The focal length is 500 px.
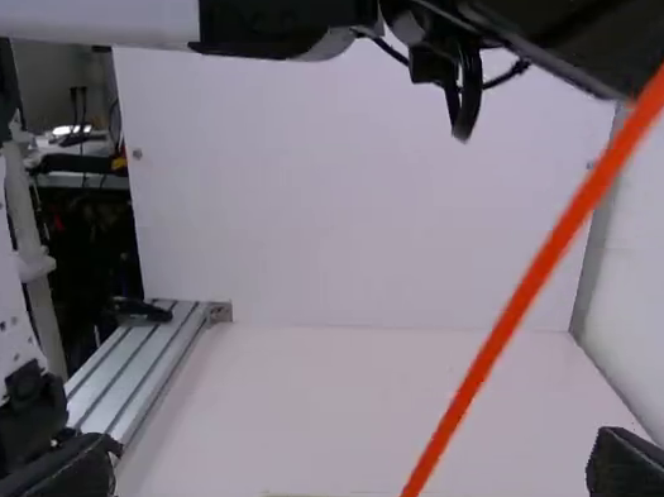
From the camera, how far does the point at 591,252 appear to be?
0.837 metres

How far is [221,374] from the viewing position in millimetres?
747

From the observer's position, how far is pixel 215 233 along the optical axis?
85.8 cm

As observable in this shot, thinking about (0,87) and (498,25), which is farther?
(0,87)

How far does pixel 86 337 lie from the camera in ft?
6.425

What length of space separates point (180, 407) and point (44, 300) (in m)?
0.704

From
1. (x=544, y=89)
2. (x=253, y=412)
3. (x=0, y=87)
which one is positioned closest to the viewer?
(x=0, y=87)

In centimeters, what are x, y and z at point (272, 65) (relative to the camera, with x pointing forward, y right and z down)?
(76.4, -8.9, -27.4)

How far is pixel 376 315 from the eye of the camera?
891mm

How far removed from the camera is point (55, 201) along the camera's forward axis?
71.22 inches

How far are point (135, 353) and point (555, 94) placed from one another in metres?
0.745

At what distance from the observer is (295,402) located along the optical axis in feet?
2.250

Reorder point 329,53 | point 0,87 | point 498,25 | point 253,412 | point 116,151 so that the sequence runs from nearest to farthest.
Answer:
point 498,25, point 329,53, point 0,87, point 253,412, point 116,151

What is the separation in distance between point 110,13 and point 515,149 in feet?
2.214

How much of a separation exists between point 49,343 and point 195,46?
1.186 meters

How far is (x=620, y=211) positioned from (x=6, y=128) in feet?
2.672

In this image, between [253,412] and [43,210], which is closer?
[253,412]

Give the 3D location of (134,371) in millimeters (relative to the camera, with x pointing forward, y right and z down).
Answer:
(698, -277, 173)

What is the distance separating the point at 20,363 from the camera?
0.380 m

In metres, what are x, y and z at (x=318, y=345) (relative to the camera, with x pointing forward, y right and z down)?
(0.832, -0.023, 0.165)

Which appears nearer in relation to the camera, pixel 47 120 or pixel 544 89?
pixel 544 89

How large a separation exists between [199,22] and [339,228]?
0.622 metres

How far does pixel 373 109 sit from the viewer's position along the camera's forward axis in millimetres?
775
